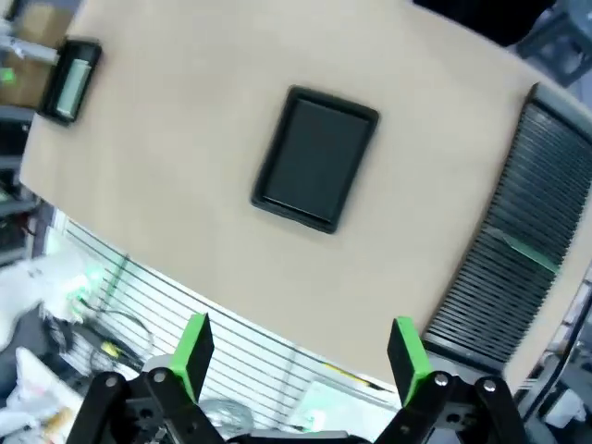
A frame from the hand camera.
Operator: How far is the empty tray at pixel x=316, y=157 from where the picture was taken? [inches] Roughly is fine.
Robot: 19 inches.
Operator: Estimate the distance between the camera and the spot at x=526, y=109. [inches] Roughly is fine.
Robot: 16 inches.
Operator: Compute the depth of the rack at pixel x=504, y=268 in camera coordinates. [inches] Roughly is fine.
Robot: 18 inches.
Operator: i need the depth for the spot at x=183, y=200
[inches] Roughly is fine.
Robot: 21 inches.
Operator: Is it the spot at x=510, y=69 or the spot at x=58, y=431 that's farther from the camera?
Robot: The spot at x=58, y=431.
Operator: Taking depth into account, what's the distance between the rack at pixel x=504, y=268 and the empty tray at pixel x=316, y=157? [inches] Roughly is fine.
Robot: 14 inches.
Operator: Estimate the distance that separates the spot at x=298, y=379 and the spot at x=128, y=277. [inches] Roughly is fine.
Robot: 19 inches.
